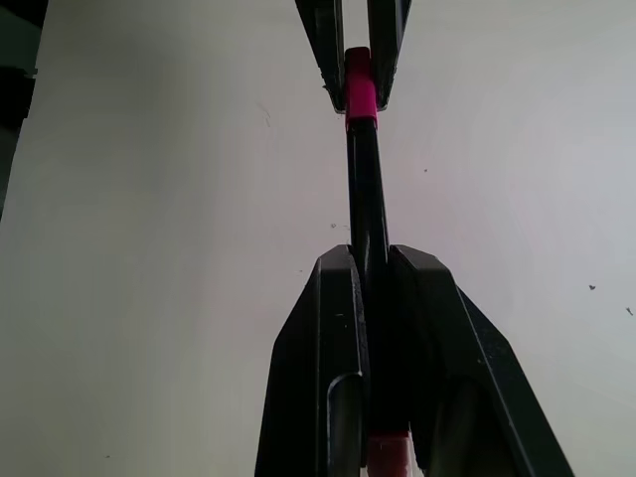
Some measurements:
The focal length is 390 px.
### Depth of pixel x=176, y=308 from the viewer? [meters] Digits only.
0.156

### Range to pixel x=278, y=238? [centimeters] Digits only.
17.5

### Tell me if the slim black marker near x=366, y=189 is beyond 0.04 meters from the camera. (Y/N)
Y

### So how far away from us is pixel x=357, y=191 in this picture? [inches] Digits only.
3.9

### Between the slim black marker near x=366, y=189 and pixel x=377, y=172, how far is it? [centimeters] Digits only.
0.6

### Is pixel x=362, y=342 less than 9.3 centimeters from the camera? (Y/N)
Y

